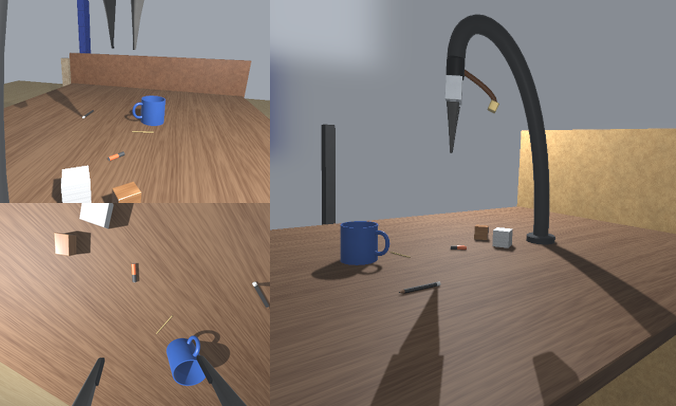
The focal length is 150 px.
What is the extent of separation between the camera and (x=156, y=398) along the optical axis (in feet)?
1.779

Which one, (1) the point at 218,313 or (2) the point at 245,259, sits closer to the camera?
(2) the point at 245,259

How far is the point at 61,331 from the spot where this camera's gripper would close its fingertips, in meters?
0.379

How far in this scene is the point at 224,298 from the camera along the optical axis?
0.394 metres

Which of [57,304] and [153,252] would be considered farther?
[57,304]

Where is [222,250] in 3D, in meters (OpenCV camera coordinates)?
(0.201, -0.124, 0.351)

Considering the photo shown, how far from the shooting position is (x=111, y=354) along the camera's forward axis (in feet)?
1.543

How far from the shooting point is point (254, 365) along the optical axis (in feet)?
1.567

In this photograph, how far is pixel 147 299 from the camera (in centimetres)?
40.0

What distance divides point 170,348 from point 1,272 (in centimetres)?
48.2

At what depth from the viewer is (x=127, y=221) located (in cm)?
33.1

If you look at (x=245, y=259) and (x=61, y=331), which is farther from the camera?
(x=61, y=331)

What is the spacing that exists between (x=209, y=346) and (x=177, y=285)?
0.218 metres

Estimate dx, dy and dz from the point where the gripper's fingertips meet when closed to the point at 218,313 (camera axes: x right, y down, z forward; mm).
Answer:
(210, -23, 273)

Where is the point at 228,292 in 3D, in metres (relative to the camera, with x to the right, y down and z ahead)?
(0.239, -0.031, 0.389)

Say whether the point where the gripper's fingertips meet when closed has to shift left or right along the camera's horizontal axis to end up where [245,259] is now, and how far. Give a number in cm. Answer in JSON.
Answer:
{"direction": "right", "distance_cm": 24.5}

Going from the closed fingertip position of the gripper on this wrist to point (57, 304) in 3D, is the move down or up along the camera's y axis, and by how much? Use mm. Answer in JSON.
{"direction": "up", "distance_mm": 48}

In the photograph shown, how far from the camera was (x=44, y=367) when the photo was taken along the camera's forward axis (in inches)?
19.53

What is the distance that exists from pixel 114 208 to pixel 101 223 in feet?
0.201

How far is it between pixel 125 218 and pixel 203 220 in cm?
16.9

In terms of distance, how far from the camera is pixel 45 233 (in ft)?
1.126

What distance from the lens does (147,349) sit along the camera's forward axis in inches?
18.18

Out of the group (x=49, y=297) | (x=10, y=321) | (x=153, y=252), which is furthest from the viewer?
(x=10, y=321)

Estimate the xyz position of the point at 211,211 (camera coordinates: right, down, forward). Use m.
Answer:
(0.161, -0.195, 0.322)

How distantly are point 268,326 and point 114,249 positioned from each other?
0.463 metres

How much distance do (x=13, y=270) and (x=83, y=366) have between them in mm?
331

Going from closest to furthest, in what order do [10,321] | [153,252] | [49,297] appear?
[153,252]
[49,297]
[10,321]
